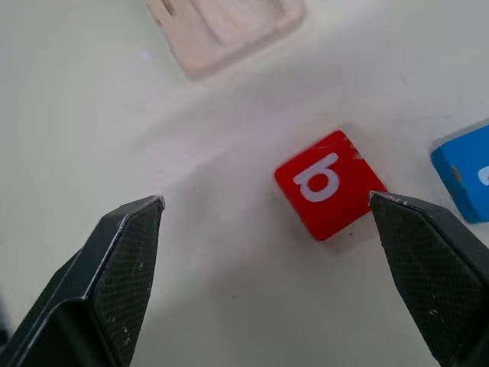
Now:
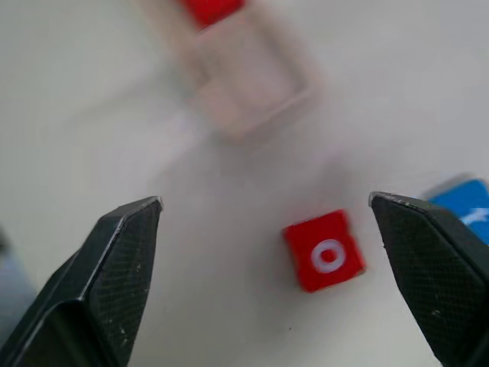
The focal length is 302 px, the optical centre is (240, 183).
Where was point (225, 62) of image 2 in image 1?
out of view
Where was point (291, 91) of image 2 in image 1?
[269, 18]
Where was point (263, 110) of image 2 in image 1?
[235, 40]
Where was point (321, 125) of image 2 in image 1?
[301, 54]
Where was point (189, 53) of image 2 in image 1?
out of view
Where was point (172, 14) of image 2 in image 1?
out of view
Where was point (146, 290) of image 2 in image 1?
on the gripper
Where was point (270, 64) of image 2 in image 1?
out of view
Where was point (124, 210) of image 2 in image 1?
on the gripper
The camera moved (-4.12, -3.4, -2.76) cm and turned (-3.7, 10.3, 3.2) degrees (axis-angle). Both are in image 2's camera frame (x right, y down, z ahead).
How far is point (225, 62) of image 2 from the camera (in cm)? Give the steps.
Match in image 1: out of view, so can't triangulate
Depth by eye ~ 15.5 cm
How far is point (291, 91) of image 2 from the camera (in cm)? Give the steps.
Match in image 1: (269, 18)
Lens distortion: small
Without the rotation = (269, 18) rotated by (3.7, -10.3, -3.2) degrees = (204, -9)
Parallax in y = -9 - 91 = -100 px
Pixels from centre = -9 - 183 = -192 px
Depth = (focal length * move down - pixels from centre * move ahead) / parallax = (302 * (-3.4) - (-192) * (-2.76)) / (-100) = (-1026.8 - 529.92) / (-100) = -1556.72 / (-100) = 15.6 cm
